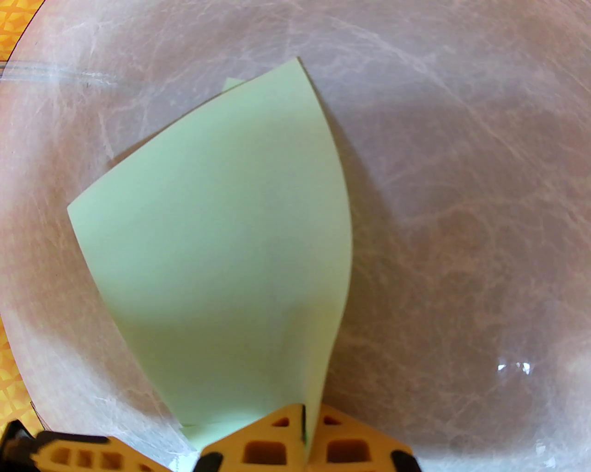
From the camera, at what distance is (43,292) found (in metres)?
0.131

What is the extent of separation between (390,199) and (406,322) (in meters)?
0.028

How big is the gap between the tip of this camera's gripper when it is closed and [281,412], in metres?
0.014

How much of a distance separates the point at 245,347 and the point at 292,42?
0.083 meters

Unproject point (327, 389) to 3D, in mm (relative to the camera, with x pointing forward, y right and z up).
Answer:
(78, 7, -36)

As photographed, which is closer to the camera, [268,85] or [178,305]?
[268,85]

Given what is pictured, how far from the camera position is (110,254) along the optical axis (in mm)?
96

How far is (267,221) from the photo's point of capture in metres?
0.074

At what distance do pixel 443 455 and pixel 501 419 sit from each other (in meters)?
0.020

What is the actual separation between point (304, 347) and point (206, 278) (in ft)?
0.107

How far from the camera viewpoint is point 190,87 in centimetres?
7.4

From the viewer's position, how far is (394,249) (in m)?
0.065

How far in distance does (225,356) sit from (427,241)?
65 millimetres

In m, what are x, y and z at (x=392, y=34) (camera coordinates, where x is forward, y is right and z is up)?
(0.055, 0.021, 0.051)

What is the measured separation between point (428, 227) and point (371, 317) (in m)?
0.024

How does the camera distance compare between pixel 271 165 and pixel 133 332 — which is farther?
pixel 133 332

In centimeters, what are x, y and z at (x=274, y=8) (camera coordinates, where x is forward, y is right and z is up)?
(6.2, -0.8, 6.6)

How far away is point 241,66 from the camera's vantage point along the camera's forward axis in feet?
0.224

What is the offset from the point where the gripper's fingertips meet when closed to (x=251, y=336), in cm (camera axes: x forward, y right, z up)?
(-0.7, -1.6, 2.6)

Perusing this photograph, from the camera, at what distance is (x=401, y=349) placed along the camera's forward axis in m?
0.068

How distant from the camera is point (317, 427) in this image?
7.3 centimetres

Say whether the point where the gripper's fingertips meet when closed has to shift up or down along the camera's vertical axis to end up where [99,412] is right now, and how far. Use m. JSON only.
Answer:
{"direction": "down", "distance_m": 0.046}

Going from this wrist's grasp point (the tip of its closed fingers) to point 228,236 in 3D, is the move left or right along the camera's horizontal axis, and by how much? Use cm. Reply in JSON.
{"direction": "left", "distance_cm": 2.1}

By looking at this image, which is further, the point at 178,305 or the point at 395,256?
the point at 178,305

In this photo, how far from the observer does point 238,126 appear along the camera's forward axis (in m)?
0.071
